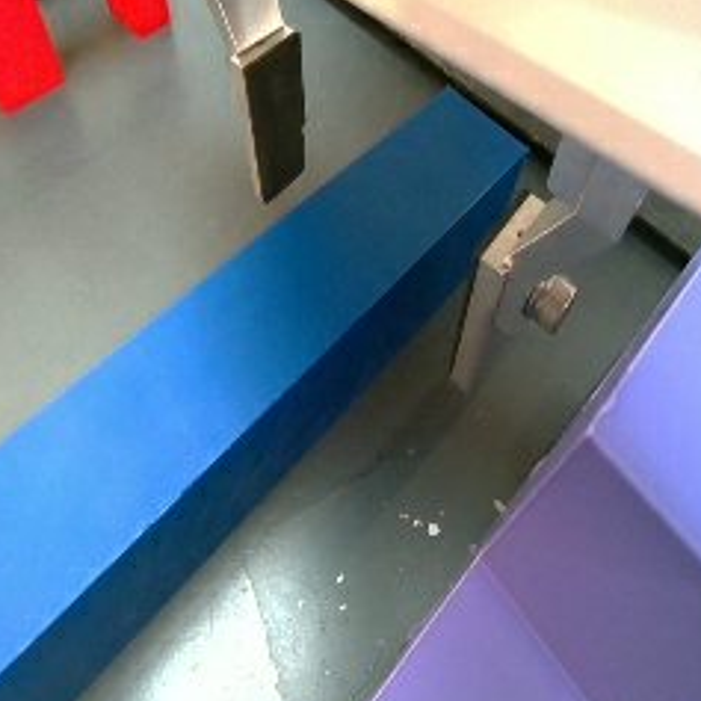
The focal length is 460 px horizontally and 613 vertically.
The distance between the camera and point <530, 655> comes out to 6.6cm.
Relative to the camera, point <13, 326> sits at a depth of 16.3cm.
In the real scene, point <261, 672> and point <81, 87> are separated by 22.0cm, point to point.
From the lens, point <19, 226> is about 18.3cm away.
